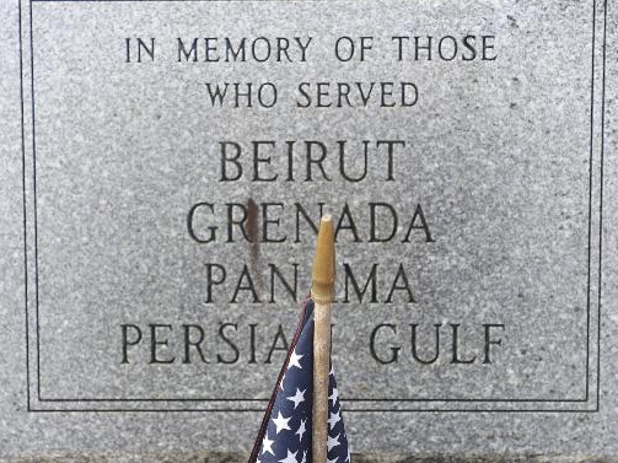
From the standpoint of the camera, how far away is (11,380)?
286 cm

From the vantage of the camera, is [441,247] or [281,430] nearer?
[281,430]

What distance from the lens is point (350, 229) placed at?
284 centimetres

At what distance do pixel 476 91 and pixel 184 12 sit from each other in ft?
1.91

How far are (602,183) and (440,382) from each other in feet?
1.65

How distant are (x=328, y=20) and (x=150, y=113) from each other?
1.28 ft

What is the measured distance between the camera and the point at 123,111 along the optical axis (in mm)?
2801

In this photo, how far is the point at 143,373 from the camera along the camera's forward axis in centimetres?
287

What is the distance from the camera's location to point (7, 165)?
280 centimetres

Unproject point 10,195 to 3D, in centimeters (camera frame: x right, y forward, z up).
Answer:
(-58, 281, 7)

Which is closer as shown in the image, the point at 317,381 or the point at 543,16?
the point at 317,381

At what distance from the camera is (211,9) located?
2796 mm

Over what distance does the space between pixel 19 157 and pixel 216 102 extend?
1.31 ft

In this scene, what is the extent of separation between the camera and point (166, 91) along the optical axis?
9.19ft

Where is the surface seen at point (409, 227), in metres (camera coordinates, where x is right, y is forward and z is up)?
(0.20, 2.83, 0.01)

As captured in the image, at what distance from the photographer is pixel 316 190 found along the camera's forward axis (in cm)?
284

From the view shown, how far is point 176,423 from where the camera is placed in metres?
2.87

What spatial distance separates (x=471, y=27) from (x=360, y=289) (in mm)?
553

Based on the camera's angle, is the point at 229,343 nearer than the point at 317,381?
No

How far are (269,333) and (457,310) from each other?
14.8 inches

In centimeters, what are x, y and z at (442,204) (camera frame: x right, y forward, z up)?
(26, 282, 5)
